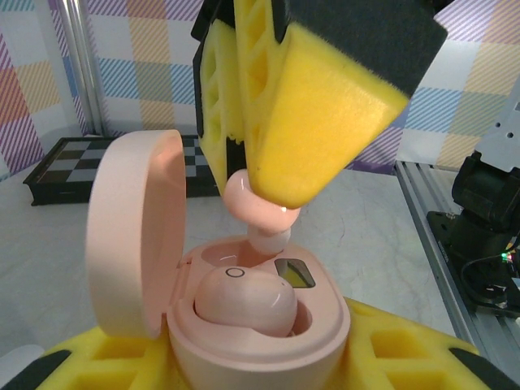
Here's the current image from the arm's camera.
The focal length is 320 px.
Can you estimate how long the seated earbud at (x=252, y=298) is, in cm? about 2.0cm
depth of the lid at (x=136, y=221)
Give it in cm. about 4.5cm
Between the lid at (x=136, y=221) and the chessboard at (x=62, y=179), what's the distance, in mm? about 530mm
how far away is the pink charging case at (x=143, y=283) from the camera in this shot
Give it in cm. about 5.0cm
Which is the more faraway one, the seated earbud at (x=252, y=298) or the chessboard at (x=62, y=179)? the chessboard
